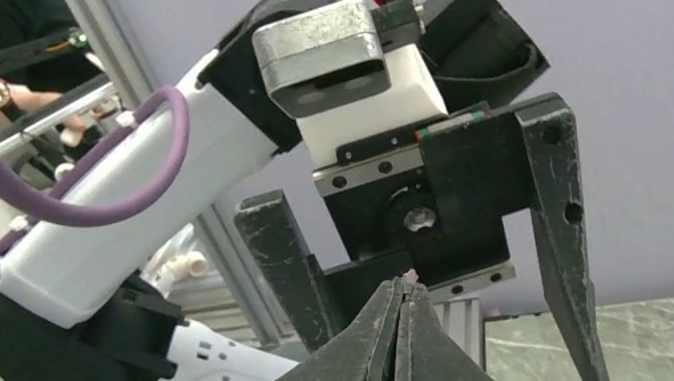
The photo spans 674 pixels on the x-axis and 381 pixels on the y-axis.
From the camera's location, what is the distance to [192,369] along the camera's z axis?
404 millimetres

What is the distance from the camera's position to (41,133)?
0.822 m

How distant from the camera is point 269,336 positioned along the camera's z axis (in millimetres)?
824

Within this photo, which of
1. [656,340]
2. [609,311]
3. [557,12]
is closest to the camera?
[557,12]

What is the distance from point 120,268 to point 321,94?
7.53 inches

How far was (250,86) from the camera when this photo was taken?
0.288 metres

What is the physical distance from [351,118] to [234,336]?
705mm

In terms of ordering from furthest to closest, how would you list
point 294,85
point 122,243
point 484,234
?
point 122,243 → point 484,234 → point 294,85

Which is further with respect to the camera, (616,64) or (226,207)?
(226,207)

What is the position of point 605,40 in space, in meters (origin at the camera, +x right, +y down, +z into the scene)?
(0.266, -0.150, 0.548)

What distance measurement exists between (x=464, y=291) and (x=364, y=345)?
18.9 cm

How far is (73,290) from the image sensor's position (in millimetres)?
346

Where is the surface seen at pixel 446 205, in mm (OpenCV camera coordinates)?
(46, 6, 241)

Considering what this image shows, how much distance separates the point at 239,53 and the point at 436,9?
3.85 inches

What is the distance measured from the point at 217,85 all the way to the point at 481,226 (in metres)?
0.141

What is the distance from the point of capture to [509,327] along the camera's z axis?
705mm

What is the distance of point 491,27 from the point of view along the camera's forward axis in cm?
28.4

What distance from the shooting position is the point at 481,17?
285mm

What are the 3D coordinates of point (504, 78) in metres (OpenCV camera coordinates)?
(0.085, -0.057, 0.288)

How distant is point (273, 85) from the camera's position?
20.0 centimetres

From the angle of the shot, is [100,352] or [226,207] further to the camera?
[226,207]

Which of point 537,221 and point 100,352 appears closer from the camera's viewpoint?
point 537,221

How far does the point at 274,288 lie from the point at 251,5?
17.26 inches
